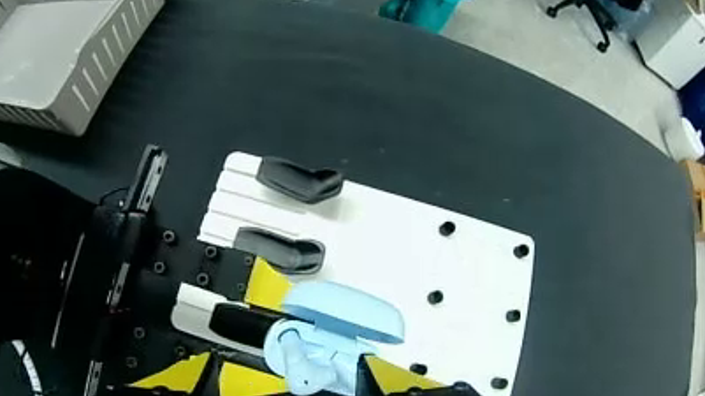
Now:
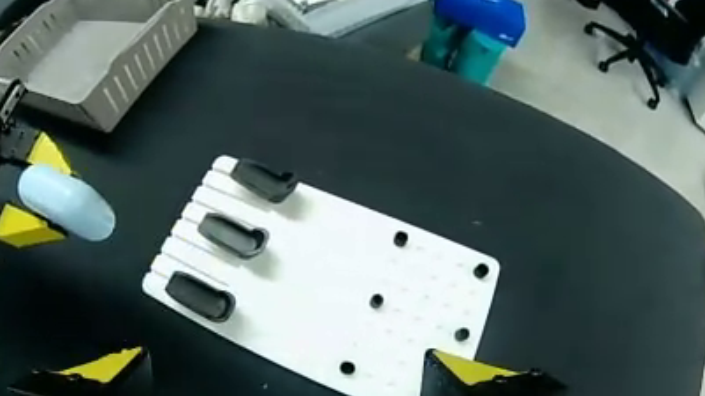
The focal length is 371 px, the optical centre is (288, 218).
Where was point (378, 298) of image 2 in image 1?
[437, 294]
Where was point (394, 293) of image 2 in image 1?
[449, 285]
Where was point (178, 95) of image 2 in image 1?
[159, 82]
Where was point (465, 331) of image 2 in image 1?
[515, 313]
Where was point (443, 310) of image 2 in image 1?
[494, 295]
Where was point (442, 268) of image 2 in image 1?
[487, 253]
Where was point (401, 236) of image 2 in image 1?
[448, 226]
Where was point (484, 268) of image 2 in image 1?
[524, 248]
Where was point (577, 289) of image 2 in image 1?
[595, 255]
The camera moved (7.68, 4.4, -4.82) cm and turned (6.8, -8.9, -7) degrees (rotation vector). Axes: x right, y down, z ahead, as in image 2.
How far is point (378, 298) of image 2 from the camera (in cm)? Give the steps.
Same point in image 1: (437, 294)
Lens distortion: too large to triangulate
Depth by eye ≈ 29.7 cm
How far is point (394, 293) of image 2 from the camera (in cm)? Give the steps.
Same point in image 1: (449, 285)
Lens distortion: too large to triangulate
Depth by eye ≈ 30.3 cm
